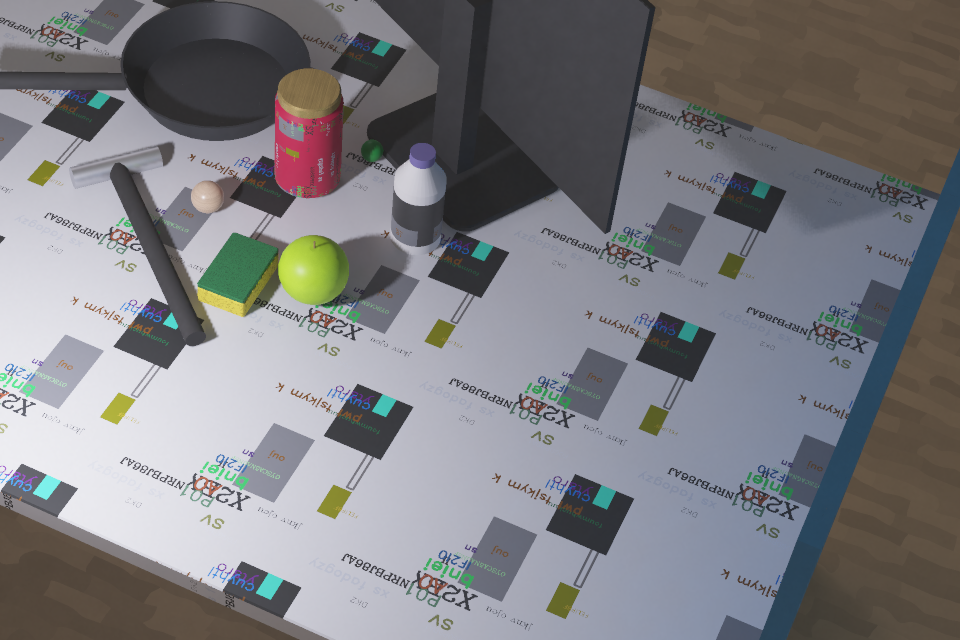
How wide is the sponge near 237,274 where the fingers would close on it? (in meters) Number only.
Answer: 0.07
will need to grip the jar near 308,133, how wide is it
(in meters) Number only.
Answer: 0.08
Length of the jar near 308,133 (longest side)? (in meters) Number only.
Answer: 0.16
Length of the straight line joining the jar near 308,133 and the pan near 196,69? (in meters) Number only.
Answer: 0.29
